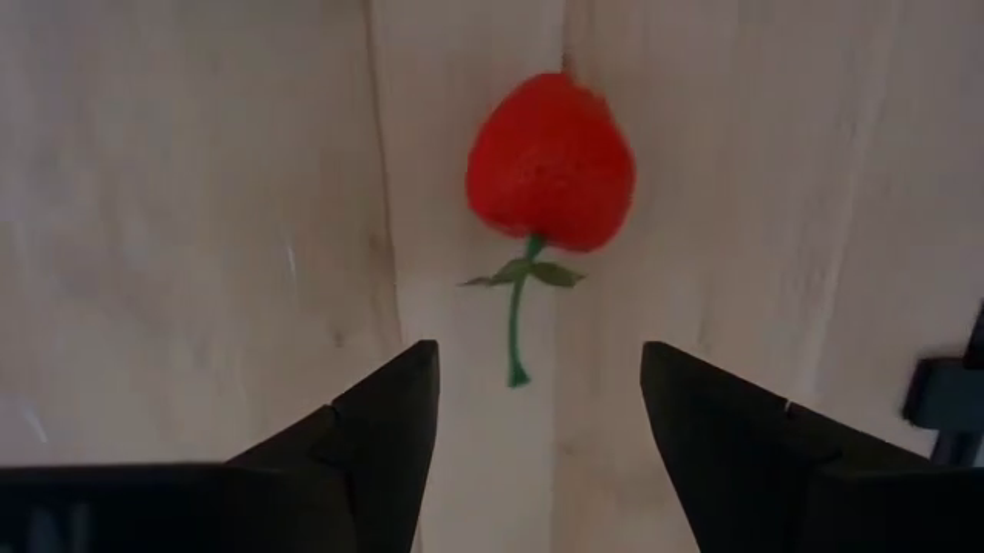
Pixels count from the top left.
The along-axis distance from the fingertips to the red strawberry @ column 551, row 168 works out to 2 centimetres.
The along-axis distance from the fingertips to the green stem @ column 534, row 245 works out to 2 centimetres.
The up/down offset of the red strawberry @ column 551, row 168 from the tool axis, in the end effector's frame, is 4 centimetres up.
